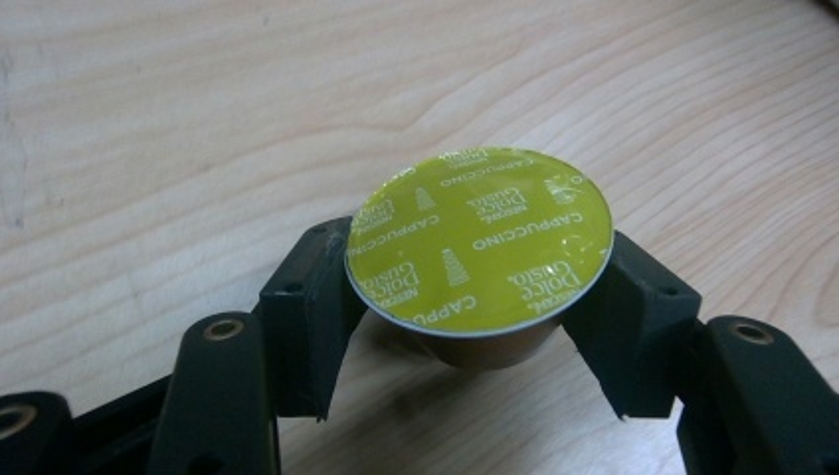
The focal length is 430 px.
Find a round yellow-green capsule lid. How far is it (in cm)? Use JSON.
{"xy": [479, 246], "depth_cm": 7.7}
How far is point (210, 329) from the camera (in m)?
0.07
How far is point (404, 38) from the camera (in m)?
0.17
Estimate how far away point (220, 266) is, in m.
0.12
